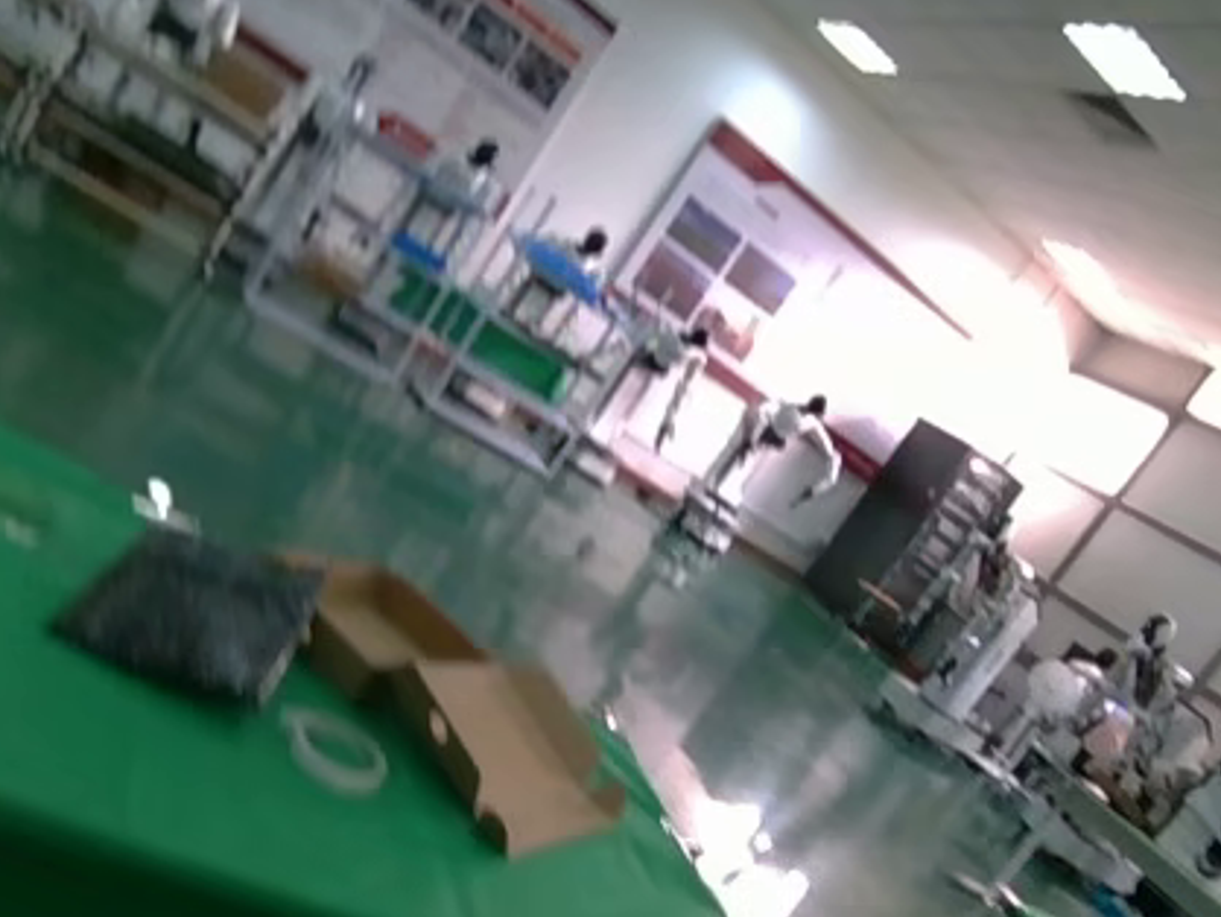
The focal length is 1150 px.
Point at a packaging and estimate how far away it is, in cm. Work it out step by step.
Pixel: (500, 725)
Endpoints: (457, 664), (574, 839)
Size in pixels = sqrt((574 - 457)**2 + (839 - 664)**2) = 211 px
True size ~ 21.4 cm
Depth = focal length * true size / size in pixels = 1150 * 21.4 / 211 = 116.6 cm
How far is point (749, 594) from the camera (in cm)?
799.3
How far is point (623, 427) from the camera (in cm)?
831.6
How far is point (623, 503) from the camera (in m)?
8.259
